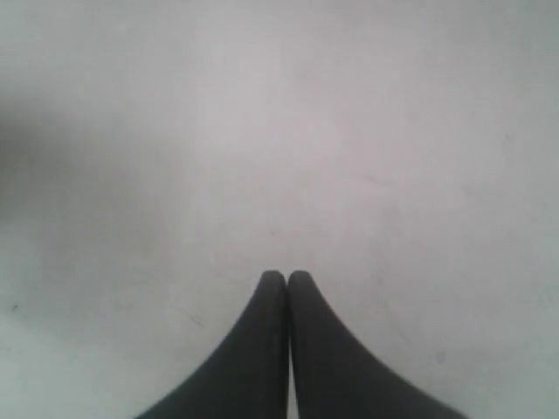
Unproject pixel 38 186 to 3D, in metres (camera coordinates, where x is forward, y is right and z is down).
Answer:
(0.173, -0.095, -0.002)

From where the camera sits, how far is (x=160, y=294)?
18.2cm

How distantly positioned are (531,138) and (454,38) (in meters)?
0.048

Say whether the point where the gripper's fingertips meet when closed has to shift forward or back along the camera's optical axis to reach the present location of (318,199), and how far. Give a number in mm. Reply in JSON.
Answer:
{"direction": "forward", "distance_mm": 51}

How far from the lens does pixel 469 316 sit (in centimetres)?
18.2

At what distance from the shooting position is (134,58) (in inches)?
6.27

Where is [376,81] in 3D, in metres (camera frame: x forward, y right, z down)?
(0.160, 0.036, -0.041)

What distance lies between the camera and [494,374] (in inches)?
7.41

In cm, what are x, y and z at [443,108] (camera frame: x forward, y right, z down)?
(16.2, 6.1, -3.1)

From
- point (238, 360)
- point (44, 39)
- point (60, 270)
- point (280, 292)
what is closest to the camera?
point (238, 360)

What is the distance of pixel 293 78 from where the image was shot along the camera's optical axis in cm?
16.0

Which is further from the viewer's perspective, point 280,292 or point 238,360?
point 280,292

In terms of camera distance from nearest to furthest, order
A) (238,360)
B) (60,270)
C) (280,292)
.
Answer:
(238,360)
(280,292)
(60,270)

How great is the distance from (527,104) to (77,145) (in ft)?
0.560

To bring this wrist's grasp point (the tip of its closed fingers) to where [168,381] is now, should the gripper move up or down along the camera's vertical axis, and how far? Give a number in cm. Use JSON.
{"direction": "down", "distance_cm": 5.0}

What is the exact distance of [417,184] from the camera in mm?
169

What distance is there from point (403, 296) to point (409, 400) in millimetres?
124

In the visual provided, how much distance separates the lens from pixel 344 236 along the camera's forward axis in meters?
0.174

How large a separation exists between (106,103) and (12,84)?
3.5 centimetres

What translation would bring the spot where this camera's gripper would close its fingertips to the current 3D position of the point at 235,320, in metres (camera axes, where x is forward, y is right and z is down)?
(0.064, -0.020, 0.022)

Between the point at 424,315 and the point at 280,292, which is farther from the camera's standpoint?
the point at 424,315

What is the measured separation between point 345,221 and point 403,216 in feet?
0.076

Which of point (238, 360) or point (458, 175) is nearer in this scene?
point (238, 360)

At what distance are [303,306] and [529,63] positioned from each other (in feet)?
0.418

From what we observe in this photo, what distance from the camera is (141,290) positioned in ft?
0.598

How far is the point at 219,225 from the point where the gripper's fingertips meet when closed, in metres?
0.064

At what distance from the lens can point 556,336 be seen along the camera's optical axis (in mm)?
183
